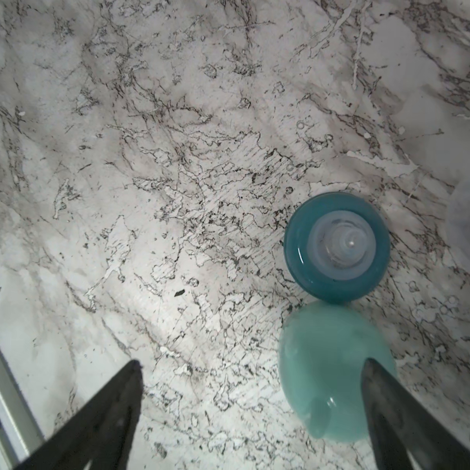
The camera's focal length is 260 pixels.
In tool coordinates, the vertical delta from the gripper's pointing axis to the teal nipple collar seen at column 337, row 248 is 9 mm up.
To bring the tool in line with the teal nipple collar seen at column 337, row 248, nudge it right.
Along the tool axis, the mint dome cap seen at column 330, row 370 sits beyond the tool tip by 27 mm.
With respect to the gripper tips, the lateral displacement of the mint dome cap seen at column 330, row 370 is 39 mm to the right.
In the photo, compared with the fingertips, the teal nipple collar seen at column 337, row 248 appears higher.
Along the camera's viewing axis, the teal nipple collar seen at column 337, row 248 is 154 mm out.
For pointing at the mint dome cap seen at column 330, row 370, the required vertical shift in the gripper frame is down.
